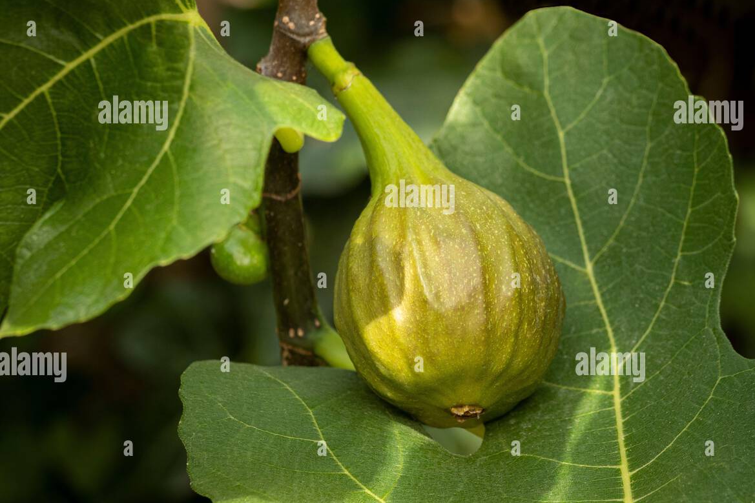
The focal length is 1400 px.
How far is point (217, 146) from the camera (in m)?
0.262
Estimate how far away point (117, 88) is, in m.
0.277
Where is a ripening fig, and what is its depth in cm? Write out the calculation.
Location: (436, 277)
Opposite edges: (329, 42), (494, 418)
Apparent size = √((494 - 329)² + (418 - 42)²) = 411 px
Real size ≈ 8.0 cm
Depth = focal length × real size / apparent size = 1400 × 8.0 / 411 = 27.3 cm
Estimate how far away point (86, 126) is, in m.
0.276
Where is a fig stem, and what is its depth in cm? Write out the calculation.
Location: (375, 122)
Opposite edges: (315, 42), (420, 181)
Apparent size = √((420 - 315)² + (181 - 42)²) = 174 px
Real size ≈ 3.6 cm
Depth = focal length × real size / apparent size = 1400 × 3.6 / 174 = 29.0 cm
